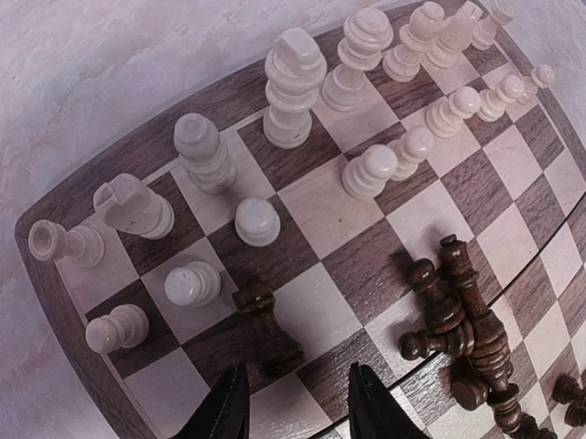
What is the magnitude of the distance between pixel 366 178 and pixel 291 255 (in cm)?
3.8

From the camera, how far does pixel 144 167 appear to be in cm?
11.8

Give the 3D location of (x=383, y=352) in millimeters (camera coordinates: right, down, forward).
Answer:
(34, 51, 114)

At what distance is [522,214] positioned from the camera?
0.13 m

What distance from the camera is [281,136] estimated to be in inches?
4.49

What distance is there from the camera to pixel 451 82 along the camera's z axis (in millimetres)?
134

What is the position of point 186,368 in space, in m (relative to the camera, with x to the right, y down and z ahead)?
(-0.040, 0.055, 0.108)

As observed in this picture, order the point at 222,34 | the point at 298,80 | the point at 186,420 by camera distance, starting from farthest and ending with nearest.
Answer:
the point at 222,34 → the point at 186,420 → the point at 298,80

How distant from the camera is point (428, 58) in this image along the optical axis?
13.4cm

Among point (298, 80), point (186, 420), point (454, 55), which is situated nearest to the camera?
point (298, 80)

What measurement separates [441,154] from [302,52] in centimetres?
8.5

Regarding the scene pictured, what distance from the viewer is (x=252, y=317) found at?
10.3 cm

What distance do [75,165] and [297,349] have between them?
140 millimetres

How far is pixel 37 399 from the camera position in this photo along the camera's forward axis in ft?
0.39

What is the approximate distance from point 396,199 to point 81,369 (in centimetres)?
14.7

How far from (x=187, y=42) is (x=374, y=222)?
0.14 metres

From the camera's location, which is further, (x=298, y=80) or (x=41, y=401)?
(x=41, y=401)

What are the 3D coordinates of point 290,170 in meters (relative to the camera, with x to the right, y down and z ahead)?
(-0.001, -0.019, 0.122)

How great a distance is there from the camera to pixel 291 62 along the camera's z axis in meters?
0.07

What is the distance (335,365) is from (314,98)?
0.09 m

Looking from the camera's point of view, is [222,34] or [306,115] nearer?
[306,115]

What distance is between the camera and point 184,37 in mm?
154

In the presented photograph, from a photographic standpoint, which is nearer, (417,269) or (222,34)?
(417,269)
